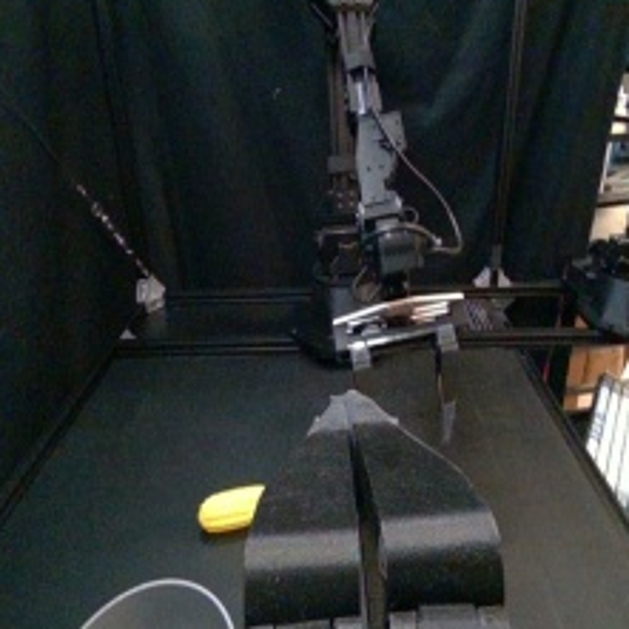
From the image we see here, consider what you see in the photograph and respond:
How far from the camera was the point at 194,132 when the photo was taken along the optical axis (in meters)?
1.030

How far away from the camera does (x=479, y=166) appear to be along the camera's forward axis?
1.043 meters

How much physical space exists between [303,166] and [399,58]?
27.9cm

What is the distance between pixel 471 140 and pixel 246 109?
1.711ft

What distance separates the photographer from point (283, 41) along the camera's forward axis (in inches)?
38.21

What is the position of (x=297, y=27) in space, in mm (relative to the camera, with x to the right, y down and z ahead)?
(-36, -462, 960)

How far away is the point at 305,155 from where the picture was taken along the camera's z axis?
1.040 m

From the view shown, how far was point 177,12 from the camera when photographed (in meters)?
0.947

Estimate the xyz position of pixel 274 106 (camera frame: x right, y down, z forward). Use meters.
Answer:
(-0.089, -0.351, 1.012)

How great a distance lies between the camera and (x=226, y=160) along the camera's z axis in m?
1.044

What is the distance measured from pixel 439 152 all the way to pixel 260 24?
453 mm

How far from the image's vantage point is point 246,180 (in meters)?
1.059

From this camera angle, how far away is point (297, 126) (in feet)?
3.355

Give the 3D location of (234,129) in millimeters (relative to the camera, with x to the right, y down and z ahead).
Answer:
(-181, -315, 1025)

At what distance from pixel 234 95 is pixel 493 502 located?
2.673 ft

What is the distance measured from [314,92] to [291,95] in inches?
2.02

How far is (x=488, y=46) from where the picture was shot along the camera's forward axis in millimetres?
949

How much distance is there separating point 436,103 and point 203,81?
523 millimetres
